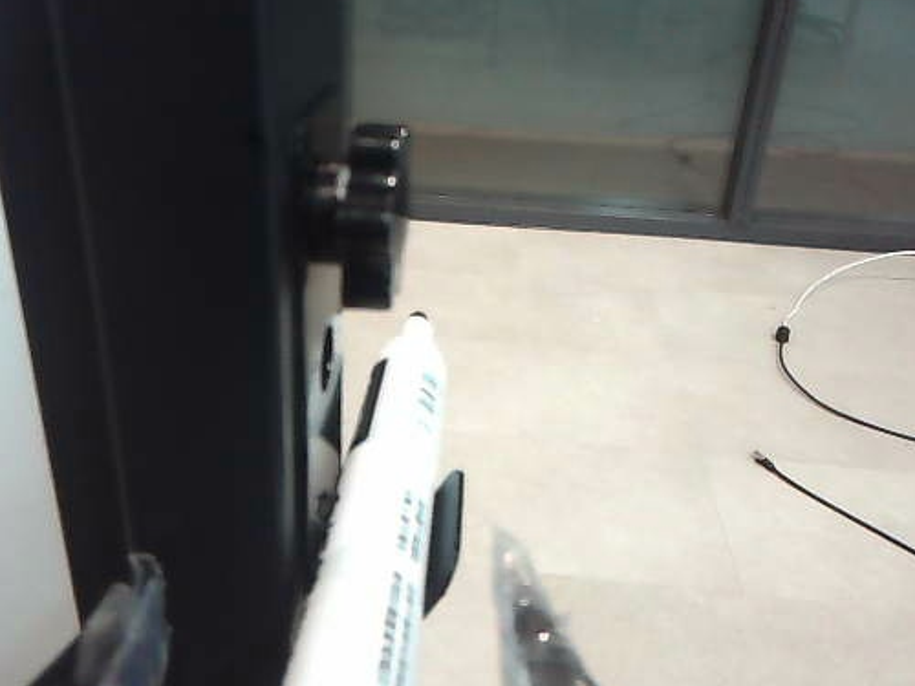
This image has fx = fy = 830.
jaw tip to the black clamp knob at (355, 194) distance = 4 cm.
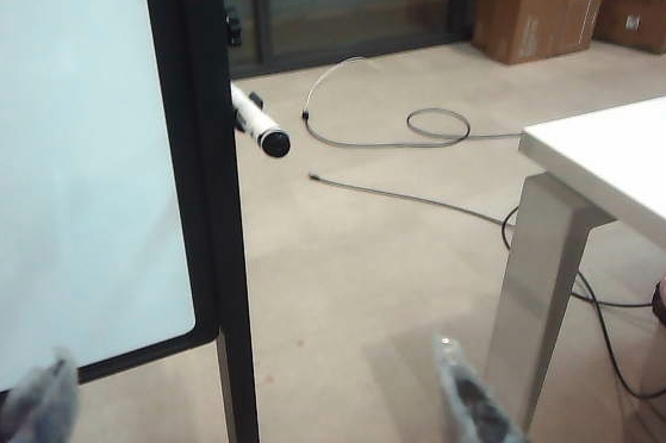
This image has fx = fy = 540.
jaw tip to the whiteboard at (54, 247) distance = 26 cm.
